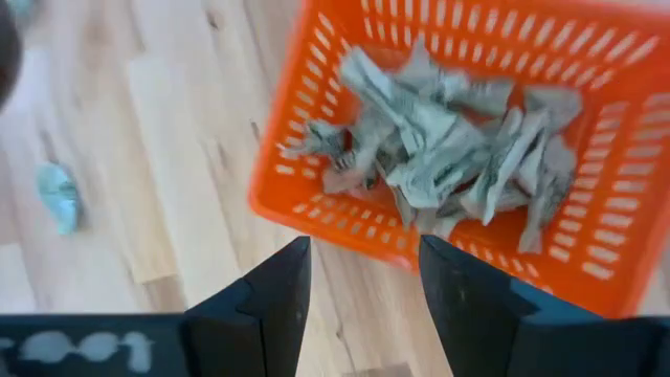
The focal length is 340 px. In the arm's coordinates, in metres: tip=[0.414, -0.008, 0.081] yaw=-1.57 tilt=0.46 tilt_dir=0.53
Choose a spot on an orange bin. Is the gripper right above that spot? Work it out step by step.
Orange bin: pixel (589, 46)
Going straight down, the gripper lands at: (381, 241)
Gap right in the picture: about 0.084 m
Gap up in the picture: about 0.078 m
Picture right, in the arm's axes = (cos(yaw), sin(yaw)) = (cos(-1.57), sin(-1.57)) = (0.001, -1.000)
Picture up, in the arm's axes = (-sin(yaw), cos(yaw)) = (1.000, 0.001)
Move = gap right * picture right + gap up * picture up = 0.084 * (0.001, -1.000) + 0.078 * (1.000, 0.001) = (0.078, -0.084) m
New position = tip + move = (0.414, -0.008) + (0.078, -0.084) = (0.492, -0.092) m
Length of the move = sqrt(0.078^2 + (-0.084)^2) = 0.115 m
Lined up (within 0.02 m)? 0.115 >= 0.02, so no
